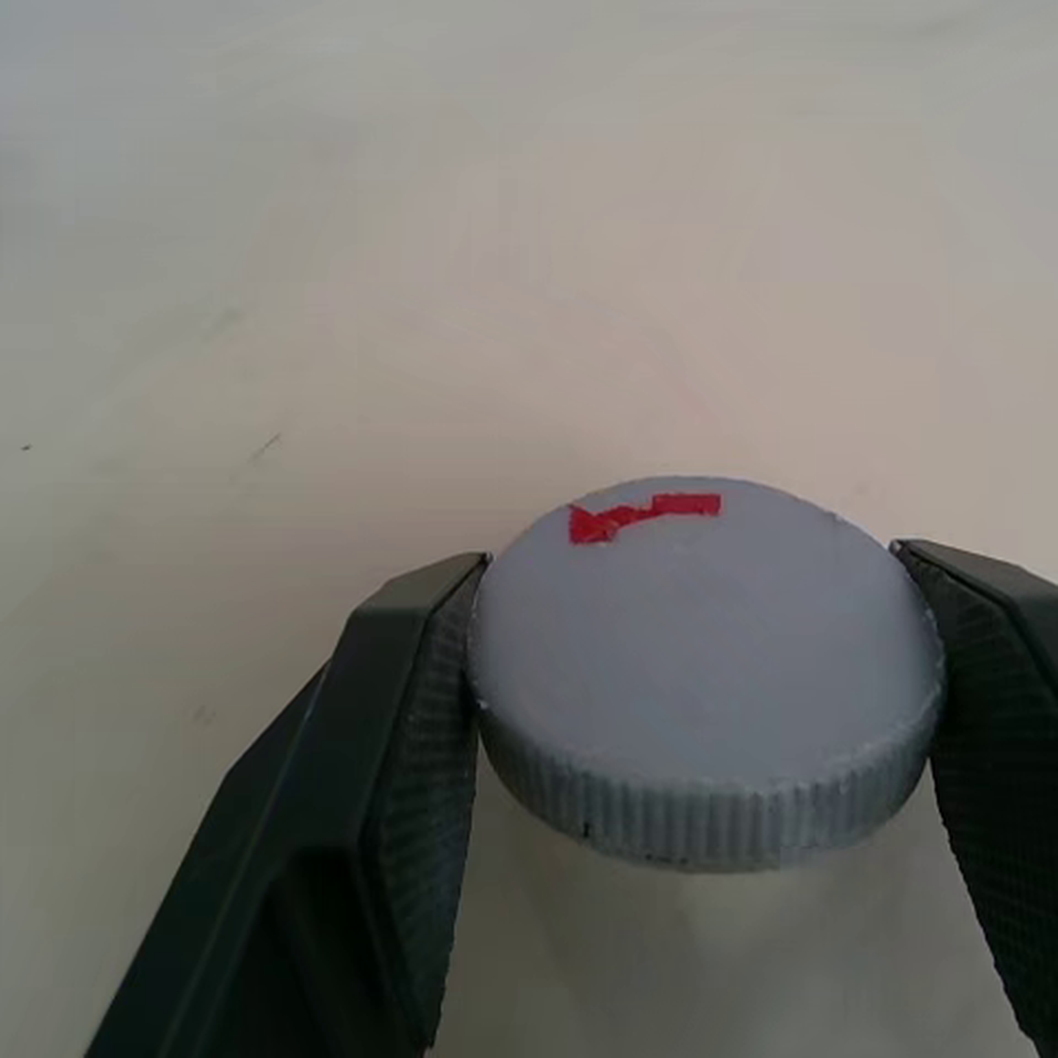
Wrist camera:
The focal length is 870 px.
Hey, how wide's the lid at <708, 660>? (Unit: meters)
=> 0.044 m
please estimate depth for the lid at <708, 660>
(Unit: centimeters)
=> 7.9 cm
